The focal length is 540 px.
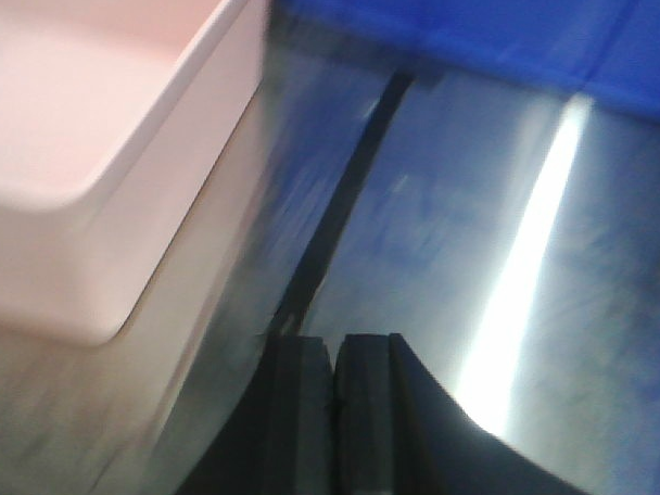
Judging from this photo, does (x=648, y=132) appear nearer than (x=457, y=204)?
No

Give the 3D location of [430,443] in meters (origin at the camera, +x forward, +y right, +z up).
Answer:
(0.074, 0.014, -0.027)

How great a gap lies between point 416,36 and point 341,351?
40.2 centimetres

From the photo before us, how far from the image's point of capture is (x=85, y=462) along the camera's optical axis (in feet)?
0.731

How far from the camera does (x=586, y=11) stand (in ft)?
1.286

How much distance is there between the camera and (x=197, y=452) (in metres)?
0.231

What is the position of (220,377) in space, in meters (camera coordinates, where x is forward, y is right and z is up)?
(0.253, -0.051, -0.061)

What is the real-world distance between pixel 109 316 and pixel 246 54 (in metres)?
0.191

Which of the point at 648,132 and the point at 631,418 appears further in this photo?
the point at 648,132

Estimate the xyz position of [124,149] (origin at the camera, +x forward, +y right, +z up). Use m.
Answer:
(0.210, -0.080, 0.039)

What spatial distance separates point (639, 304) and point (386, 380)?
0.271 metres

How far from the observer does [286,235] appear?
31.1cm

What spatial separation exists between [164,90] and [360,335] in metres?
0.173

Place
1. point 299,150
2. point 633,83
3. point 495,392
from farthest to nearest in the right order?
point 633,83 → point 299,150 → point 495,392

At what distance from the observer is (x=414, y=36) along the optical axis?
17.59 inches

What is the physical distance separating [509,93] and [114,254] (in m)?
0.330

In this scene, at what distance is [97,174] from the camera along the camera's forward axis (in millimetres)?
198

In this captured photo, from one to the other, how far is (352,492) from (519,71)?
1.415 feet

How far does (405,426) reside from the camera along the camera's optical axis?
3.34 inches

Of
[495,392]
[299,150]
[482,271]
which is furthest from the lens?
[299,150]

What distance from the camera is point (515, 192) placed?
353mm

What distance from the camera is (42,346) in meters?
0.254
